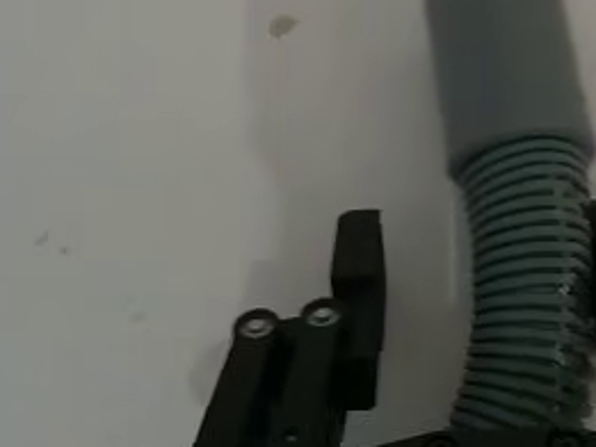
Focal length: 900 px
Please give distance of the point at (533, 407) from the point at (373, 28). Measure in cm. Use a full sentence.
The point at (533, 407) and the point at (373, 28) are 8.7 centimetres apart.
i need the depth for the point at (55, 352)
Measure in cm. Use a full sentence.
From where the picture was taken, the point at (55, 352) is about 19.0 centimetres away.
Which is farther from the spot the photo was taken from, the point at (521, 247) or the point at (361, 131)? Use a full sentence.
Between the point at (521, 247) and the point at (361, 131), the more distant from the lens is the point at (361, 131).
